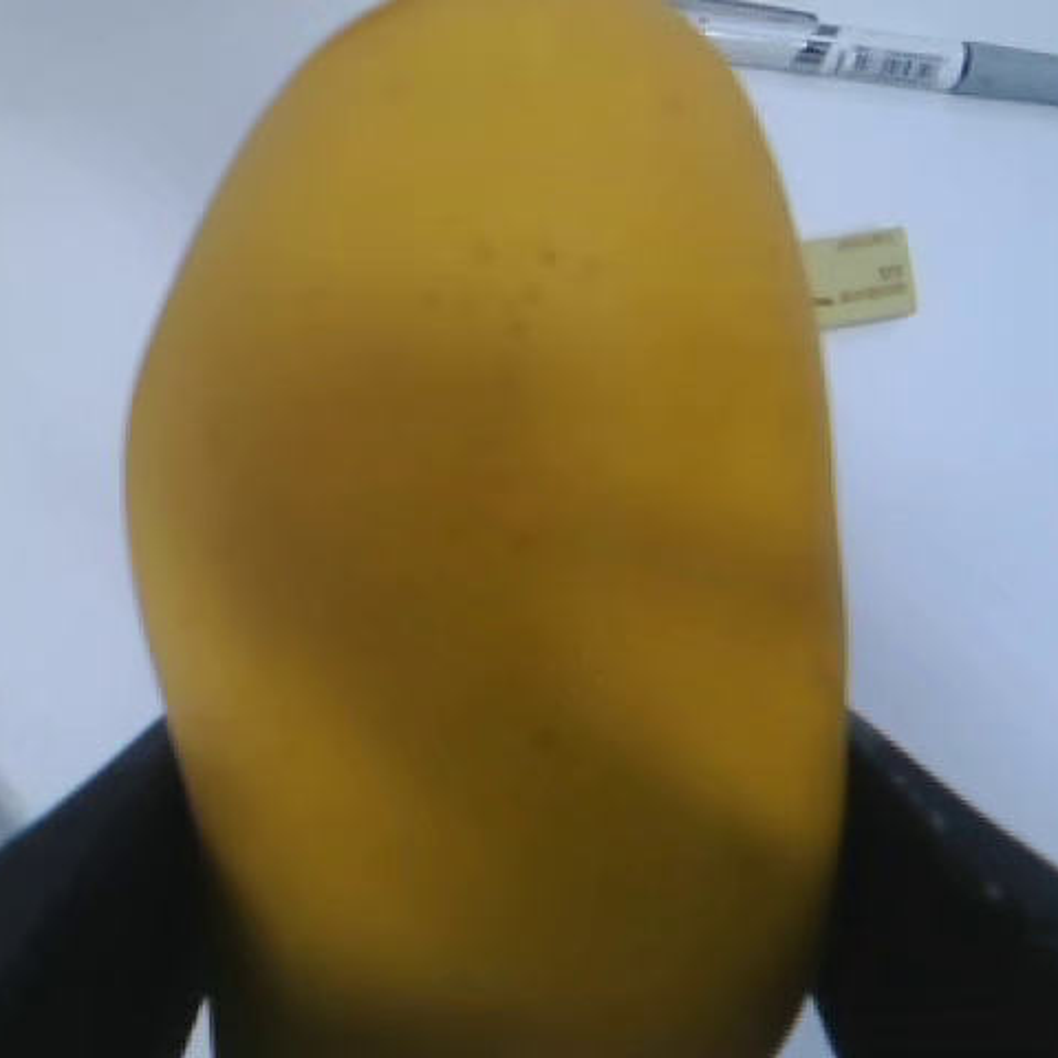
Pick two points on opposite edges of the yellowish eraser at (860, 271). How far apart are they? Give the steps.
Physical span: about 2.1 cm
Edge pixels: (854, 234), (869, 323)
Apparent span = sqrt((869 - 854)^2 + (323 - 234)^2) = 90 px
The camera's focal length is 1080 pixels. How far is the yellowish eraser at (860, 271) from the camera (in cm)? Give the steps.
Distance from the camera = focal length * physical span / apparent span = 1080 * 2.1 / 90 = 25.2 cm
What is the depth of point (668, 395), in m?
0.08
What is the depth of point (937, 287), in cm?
26.8
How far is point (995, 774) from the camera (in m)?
0.27
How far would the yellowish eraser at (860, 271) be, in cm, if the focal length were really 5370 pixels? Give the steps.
Distance from the camera = focal length * physical span / apparent span = 5370 * 2.1 / 90 = 125.3 cm
